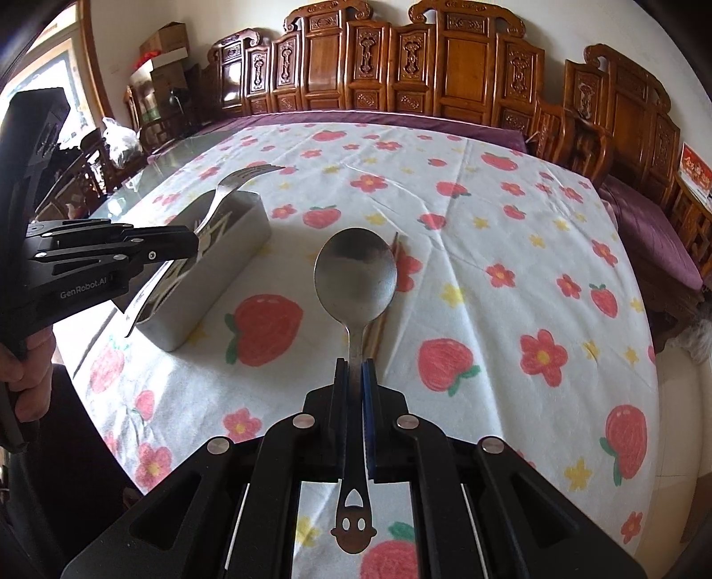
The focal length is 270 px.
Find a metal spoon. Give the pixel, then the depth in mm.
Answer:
[354, 276], 145 mm

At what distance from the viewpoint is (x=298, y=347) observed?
0.758 feet

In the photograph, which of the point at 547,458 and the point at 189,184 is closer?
the point at 547,458

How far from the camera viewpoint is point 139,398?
0.201 meters

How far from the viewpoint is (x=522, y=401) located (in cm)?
18.2

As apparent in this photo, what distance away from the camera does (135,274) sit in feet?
0.348

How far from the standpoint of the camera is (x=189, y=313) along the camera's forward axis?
9.33 inches

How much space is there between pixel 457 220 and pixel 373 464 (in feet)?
1.052

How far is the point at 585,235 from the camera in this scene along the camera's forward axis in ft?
0.979

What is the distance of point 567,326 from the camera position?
8.51 inches

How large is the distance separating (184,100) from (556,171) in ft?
6.789

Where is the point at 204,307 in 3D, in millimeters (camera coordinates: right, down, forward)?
(-156, 7, 254)

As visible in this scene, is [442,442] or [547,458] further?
[547,458]

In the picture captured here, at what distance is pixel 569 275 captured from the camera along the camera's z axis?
0.254 m

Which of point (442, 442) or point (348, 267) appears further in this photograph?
point (348, 267)

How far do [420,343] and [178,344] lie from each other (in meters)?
0.233

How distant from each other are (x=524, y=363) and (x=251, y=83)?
73.49 inches

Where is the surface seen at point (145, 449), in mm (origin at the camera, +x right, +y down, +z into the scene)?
(-194, 137, 170)
